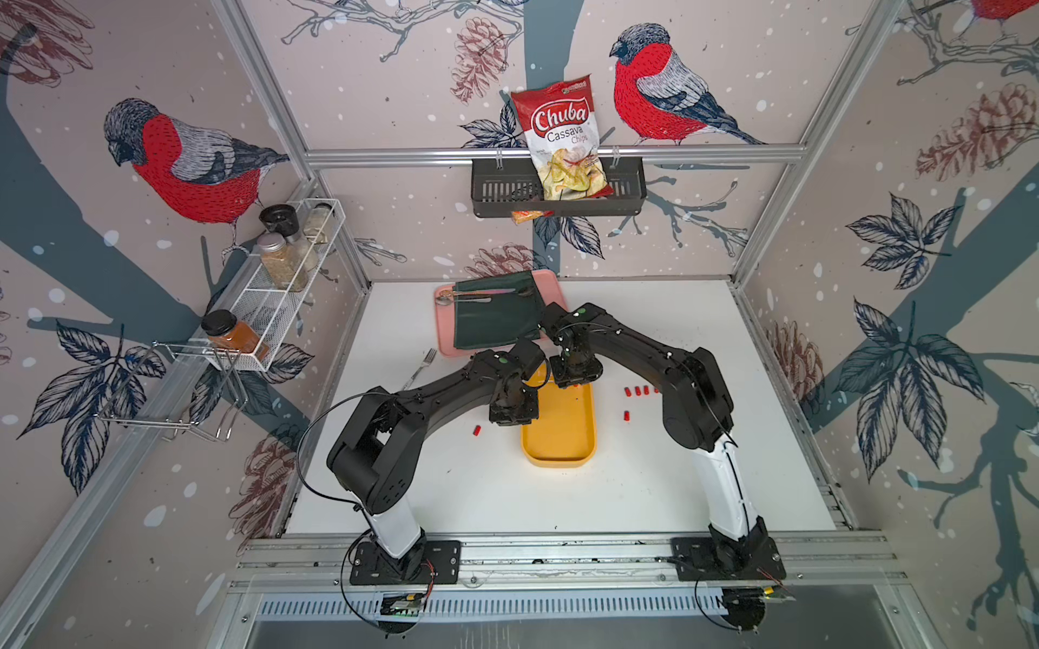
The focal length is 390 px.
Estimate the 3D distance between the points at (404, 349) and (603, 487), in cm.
61.3
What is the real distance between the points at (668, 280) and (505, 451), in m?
0.749
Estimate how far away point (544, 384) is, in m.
0.767
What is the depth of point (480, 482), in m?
0.850
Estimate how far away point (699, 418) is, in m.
0.564
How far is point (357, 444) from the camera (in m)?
0.480
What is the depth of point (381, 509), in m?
0.470
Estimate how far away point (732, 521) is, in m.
0.628
